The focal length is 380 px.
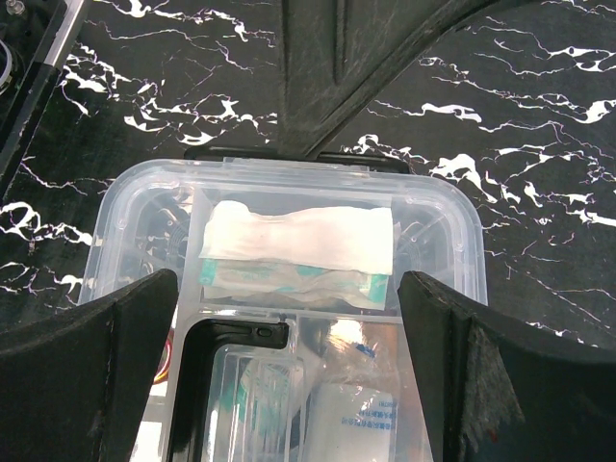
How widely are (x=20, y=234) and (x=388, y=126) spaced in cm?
30.8

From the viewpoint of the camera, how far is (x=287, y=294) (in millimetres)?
160

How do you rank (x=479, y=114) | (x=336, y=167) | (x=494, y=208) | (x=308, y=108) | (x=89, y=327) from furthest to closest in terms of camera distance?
(x=479, y=114) > (x=494, y=208) > (x=336, y=167) > (x=308, y=108) > (x=89, y=327)

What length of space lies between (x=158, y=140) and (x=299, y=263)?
0.702 ft

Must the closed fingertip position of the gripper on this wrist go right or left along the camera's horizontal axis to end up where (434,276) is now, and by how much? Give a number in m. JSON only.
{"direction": "right", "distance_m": 0.063}

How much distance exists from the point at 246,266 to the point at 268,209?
2.8cm

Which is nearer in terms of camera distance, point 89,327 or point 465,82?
point 89,327

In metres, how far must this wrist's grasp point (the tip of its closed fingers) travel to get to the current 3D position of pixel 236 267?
0.03

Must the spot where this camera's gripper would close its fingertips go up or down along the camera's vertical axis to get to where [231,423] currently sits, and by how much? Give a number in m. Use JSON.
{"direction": "down", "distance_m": 0.053}

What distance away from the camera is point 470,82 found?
0.34 metres

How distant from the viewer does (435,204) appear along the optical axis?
0.552ft

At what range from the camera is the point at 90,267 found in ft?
0.52

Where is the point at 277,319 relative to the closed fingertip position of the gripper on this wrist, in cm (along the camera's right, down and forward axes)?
(-0.4, 1.7, 0.1)

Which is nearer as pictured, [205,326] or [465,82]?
[205,326]

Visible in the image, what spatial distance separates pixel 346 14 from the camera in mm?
127

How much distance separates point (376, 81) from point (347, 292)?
0.273 ft

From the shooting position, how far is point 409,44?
0.12 m

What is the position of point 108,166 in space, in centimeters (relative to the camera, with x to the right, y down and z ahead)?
(-16.4, -5.5, 30.9)

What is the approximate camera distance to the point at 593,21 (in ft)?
1.16

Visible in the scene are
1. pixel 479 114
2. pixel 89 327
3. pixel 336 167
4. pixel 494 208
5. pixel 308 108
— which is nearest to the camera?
pixel 89 327

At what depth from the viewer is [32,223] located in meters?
0.29

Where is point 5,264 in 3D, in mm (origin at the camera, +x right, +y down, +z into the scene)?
(-232, 23, 287)

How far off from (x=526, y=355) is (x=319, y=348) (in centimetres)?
9.1

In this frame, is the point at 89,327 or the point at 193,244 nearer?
the point at 89,327

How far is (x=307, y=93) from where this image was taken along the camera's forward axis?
0.462 ft

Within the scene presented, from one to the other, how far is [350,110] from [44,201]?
27.8 centimetres

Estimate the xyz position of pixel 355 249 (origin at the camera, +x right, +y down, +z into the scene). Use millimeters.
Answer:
(21, 7, 168)
